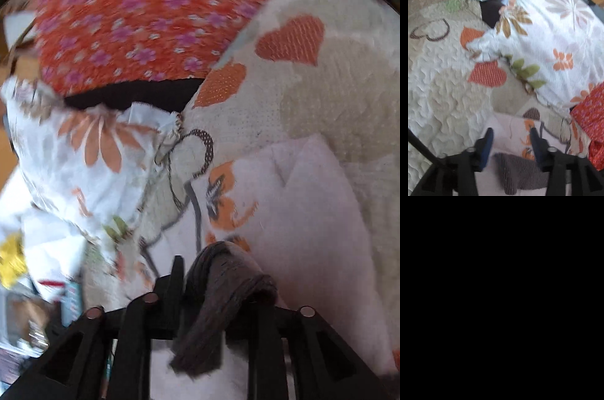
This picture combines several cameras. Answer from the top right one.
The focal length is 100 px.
the pale pink garment @ (503, 130) z distance from camera: 195mm
depth to the quilted bedspread @ (431, 92): 134mm
the spot at pixel (481, 69) → the pale pink garment @ (503, 130) length: 139mm
